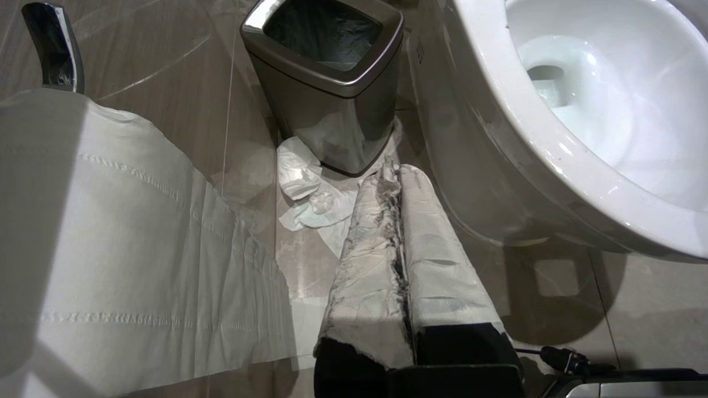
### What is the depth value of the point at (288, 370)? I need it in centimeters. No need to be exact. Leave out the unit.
68

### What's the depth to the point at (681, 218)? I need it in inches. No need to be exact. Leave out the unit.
17

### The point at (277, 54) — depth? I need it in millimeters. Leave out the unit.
581

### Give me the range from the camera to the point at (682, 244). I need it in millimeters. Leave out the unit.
417

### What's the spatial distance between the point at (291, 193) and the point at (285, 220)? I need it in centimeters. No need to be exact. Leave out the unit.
7

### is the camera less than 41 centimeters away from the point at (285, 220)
No.

